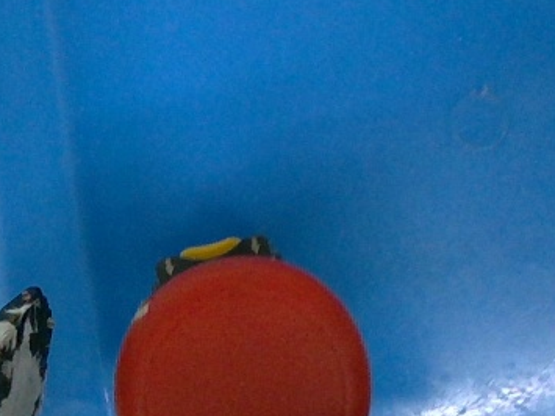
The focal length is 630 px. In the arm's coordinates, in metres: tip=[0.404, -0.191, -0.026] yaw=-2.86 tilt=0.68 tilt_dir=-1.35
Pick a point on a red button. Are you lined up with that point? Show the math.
Red button: pixel (243, 390)
Where the gripper would land, going straight down: (316, 309)
Error right in the image ≈ -0.012 m
Error up in the image ≈ -0.012 m
Image right, in the arm's axes = (cos(yaw), sin(yaw)) = (cos(-2.86), sin(-2.86)) = (-0.961, -0.278)
Image up, in the arm's axes = (-sin(yaw), cos(yaw)) = (0.278, -0.961)
Move = error right × image right + error up × image up = -0.012 × (-0.961, -0.278) + (-0.012) × (0.278, -0.961) = (0.008, 0.015) m
Goal = tip + move = (0.404, -0.191) + (0.008, 0.015) = (0.412, -0.176) m
Distance to move = √(0.008² + 0.015²) = 0.017 m
Lined up (within 0.02 m)? 0.017 < 0.02, so yes
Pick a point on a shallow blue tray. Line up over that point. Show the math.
Shallow blue tray: pixel (261, 10)
Where the gripper would land, going straight down: (316, 309)
Error right in the image ≈ -0.003 m
Error up in the image ≈ 0.078 m
Image right, in the arm's axes = (cos(yaw), sin(yaw)) = (cos(-2.86), sin(-2.86)) = (-0.961, -0.278)
Image up, in the arm's axes = (-sin(yaw), cos(yaw)) = (0.278, -0.961)
Move = error right × image right + error up × image up = -0.003 × (-0.961, -0.278) + 0.078 × (0.278, -0.961) = (0.025, -0.074) m
Goal = tip + move = (0.404, -0.191) + (0.025, -0.074) = (0.429, -0.265) m
Distance to move = √(0.025² + (-0.074)²) = 0.078 m
Lined up before the move (within 0.02 m)? 0.078 ≥ 0.02, so no
